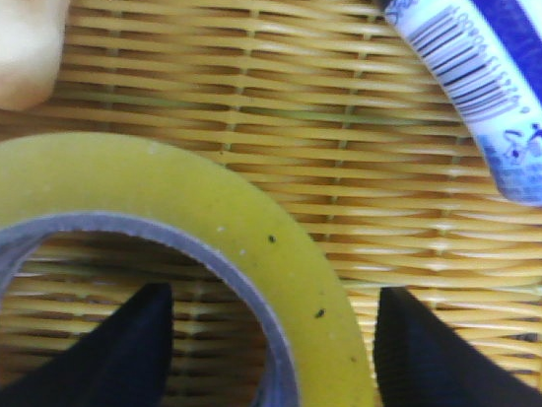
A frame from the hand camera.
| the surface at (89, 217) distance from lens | 0.092 m |
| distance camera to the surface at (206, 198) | 0.094 m |
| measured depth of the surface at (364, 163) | 0.147 m |
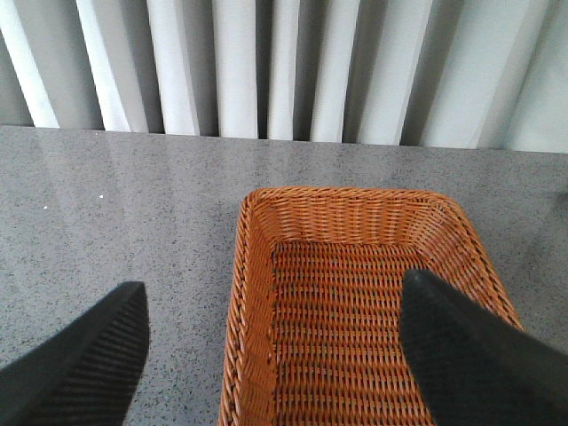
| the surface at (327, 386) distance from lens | 0.375 m |
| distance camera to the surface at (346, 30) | 0.603 m |
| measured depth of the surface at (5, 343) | 0.409 m |
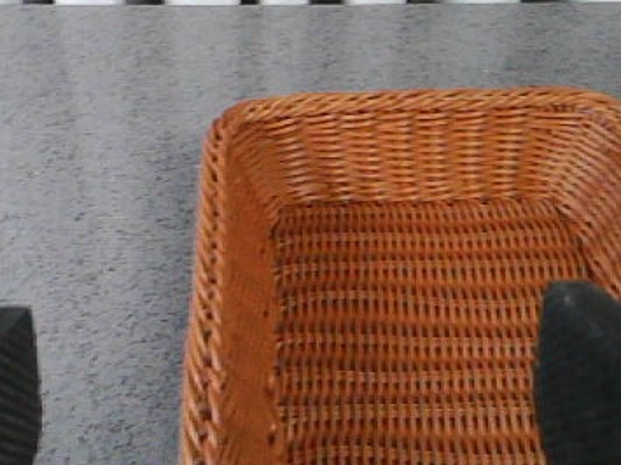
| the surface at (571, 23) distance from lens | 0.665 m |
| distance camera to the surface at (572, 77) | 0.614 m |
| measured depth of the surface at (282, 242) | 0.487 m |
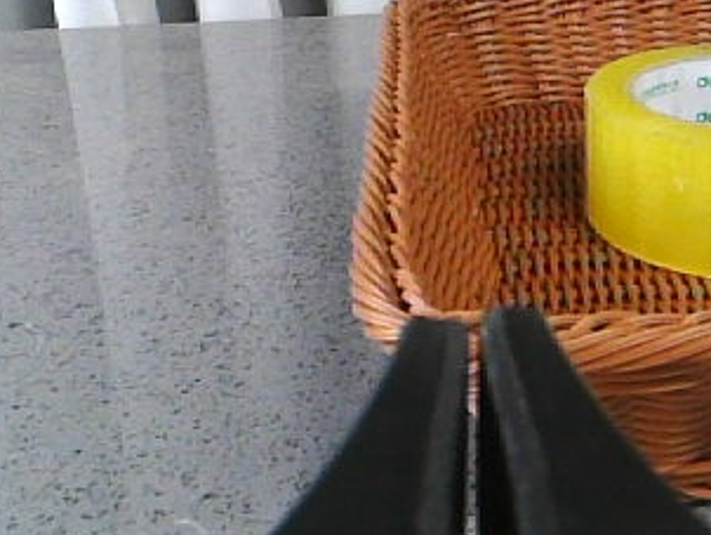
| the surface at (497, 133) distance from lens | 0.526 m |
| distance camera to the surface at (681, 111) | 0.433 m |
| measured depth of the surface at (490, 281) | 0.397 m |
